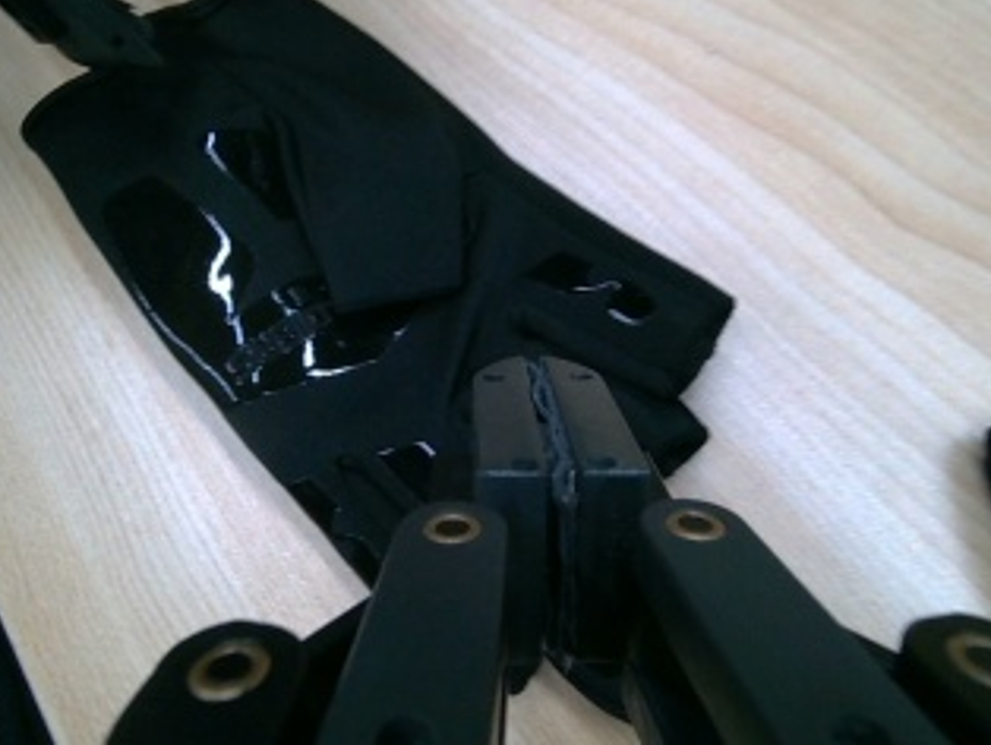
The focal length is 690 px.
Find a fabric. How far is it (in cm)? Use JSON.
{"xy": [345, 257], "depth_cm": 15.9}
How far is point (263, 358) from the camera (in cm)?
15.2
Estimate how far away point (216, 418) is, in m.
0.168
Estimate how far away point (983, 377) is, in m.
0.153
